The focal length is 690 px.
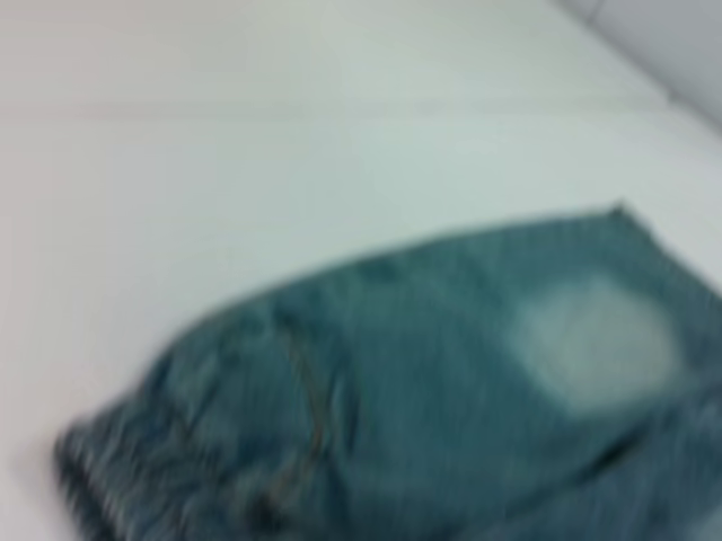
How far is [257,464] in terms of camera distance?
285 mm

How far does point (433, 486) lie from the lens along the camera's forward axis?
1.020ft

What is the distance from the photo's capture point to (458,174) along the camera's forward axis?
0.55 metres

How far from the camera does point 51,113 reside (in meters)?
0.41

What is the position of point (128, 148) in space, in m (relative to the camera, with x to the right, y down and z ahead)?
(-0.135, -0.076, 0.415)

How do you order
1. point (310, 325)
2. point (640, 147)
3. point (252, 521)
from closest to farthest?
point (252, 521)
point (310, 325)
point (640, 147)

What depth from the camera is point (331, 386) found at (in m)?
0.33

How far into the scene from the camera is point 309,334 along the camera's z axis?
1.133 feet

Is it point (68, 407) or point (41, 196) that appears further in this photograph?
point (41, 196)

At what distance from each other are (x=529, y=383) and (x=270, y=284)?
155 mm

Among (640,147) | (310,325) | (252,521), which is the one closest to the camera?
(252,521)

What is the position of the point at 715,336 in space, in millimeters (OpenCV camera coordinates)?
(263, 45, 504)

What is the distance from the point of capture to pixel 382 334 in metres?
0.37

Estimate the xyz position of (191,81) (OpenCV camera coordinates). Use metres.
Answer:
(-0.117, -0.138, 0.497)

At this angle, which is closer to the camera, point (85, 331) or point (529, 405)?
point (85, 331)

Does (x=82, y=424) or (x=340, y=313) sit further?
(x=340, y=313)

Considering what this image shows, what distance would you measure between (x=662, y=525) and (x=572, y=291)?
17.8 cm

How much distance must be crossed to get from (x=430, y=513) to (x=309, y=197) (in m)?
0.22

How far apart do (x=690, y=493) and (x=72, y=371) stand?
305 mm

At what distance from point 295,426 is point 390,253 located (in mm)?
153

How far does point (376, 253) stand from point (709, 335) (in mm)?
261

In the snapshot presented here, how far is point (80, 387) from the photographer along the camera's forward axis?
0.29 metres

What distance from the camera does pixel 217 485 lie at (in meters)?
0.27
